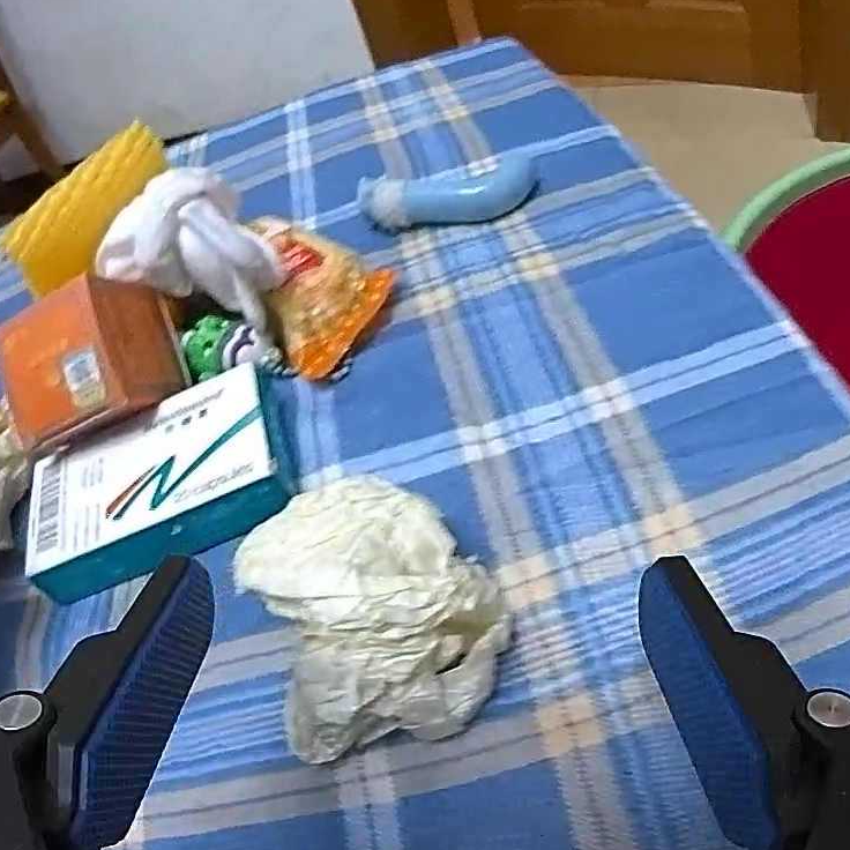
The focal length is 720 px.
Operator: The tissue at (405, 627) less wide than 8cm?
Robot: Yes.
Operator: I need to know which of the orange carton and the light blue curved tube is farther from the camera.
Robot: The light blue curved tube.
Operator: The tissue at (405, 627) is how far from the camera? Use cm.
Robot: About 13.1cm.
